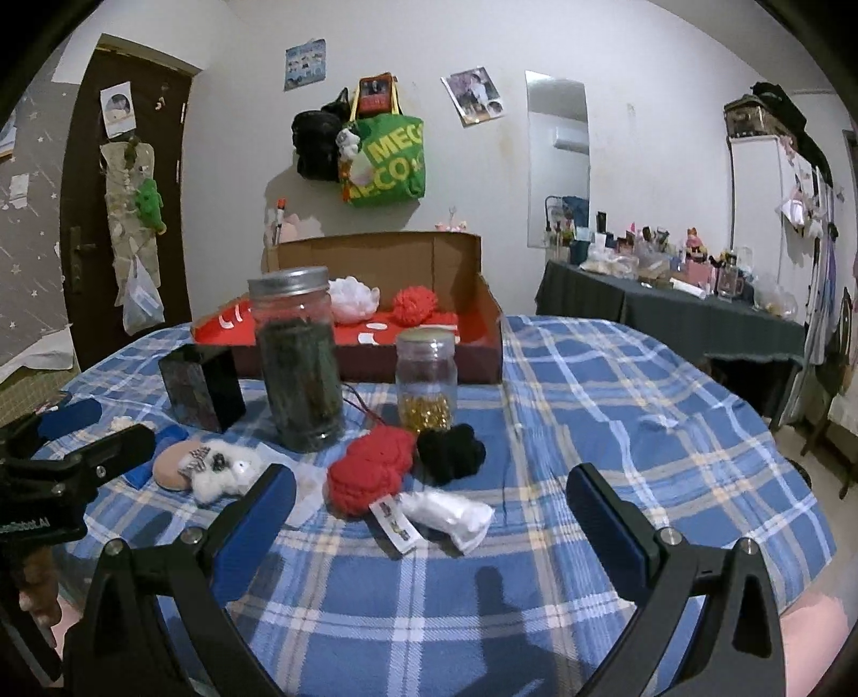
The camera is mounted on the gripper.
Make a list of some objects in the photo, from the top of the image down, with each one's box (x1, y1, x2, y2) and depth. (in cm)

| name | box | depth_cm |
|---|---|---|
| wall mirror | [526, 71, 590, 248] | 108.9 |
| green tote bag | [341, 81, 426, 207] | 101.1 |
| black backpack | [292, 88, 350, 182] | 93.6 |
| white plush toy | [335, 128, 360, 162] | 97.3 |
| red cardboard box | [193, 231, 502, 384] | 52.0 |
| tall glass jar | [248, 266, 344, 452] | 18.6 |
| white tissue | [329, 276, 380, 325] | 46.8 |
| red yarn ball | [392, 286, 438, 327] | 47.5 |
| small glass jar | [396, 328, 457, 434] | 21.9 |
| black box | [159, 344, 246, 433] | 22.0 |
| black pom-pom | [417, 424, 486, 486] | 19.7 |
| red yarn ball | [346, 425, 416, 475] | 19.3 |
| white plush toy | [178, 440, 266, 505] | 17.8 |
| white tissue | [256, 443, 327, 528] | 19.0 |
| red yarn ball | [327, 455, 402, 516] | 16.8 |
| white tissue | [398, 488, 494, 555] | 14.6 |

